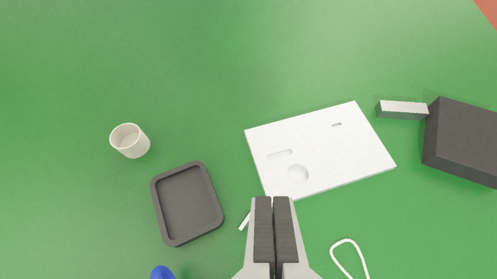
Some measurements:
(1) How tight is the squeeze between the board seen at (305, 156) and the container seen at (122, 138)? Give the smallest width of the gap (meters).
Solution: 0.142 m
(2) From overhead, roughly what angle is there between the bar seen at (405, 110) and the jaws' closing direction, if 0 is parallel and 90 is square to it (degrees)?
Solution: 4 deg
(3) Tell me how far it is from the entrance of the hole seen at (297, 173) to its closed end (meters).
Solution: 0.009 m
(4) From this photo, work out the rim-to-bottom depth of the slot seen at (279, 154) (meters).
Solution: 0.005 m
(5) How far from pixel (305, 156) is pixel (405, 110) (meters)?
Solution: 0.178 m
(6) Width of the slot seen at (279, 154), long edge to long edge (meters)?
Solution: 0.010 m
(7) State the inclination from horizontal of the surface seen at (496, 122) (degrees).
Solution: 0 deg
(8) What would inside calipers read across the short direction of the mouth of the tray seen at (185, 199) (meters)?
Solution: 0.062 m
